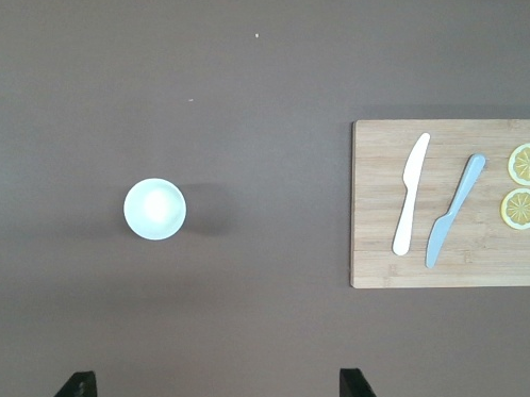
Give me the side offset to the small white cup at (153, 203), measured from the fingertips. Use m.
0.098 m to the left.
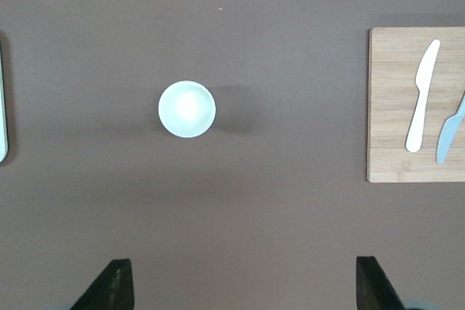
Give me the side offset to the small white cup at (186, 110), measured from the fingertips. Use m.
0.096 m to the left.
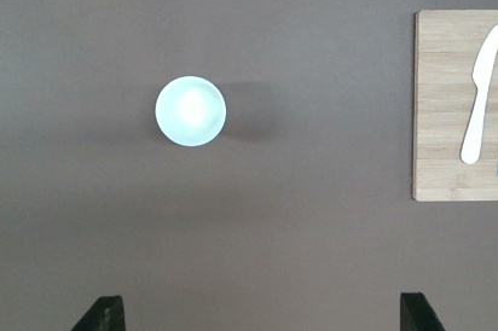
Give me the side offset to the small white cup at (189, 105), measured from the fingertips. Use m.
0.098 m to the left.
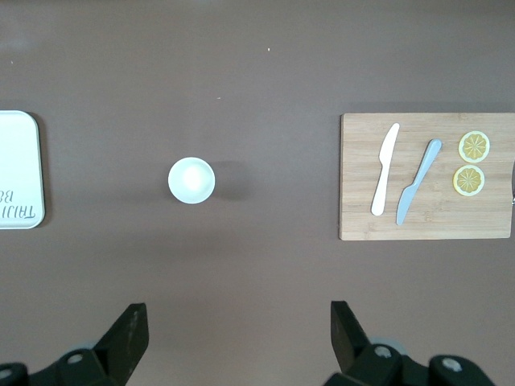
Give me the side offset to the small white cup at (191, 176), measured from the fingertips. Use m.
0.096 m to the left.
